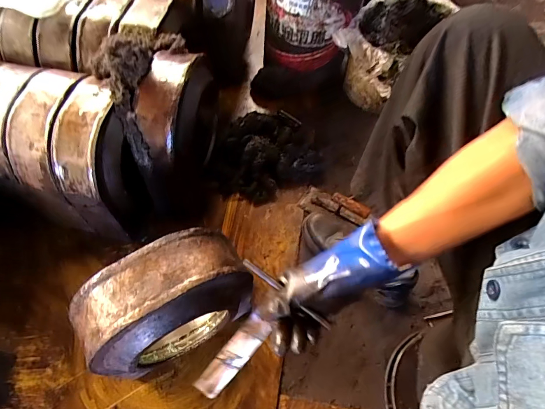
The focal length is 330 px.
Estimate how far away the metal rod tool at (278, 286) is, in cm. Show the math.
Opposite edges: (243, 260), (331, 325)
Actual size parallel to the image plane ≈ 15.6 cm
Size in the image = √((331 − 243)² + (325 − 260)²) = 109 px
Depth = focal length × actual size ÷ size in the image = 330 × 15.6 ÷ 109 = 47.2 cm
